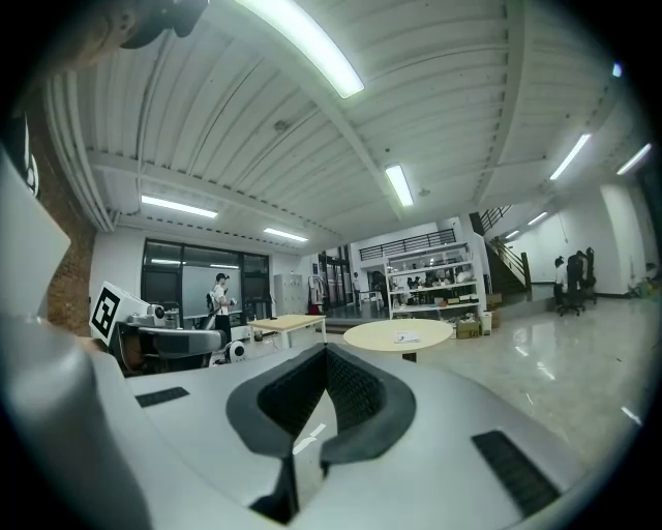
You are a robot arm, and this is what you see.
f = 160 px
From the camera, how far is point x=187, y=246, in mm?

3337 mm

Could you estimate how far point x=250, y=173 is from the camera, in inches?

75.7 in

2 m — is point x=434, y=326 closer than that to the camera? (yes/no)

yes

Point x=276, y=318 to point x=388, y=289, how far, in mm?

2509 mm

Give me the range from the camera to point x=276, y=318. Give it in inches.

114.9 in

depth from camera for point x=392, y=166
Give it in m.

1.588 m

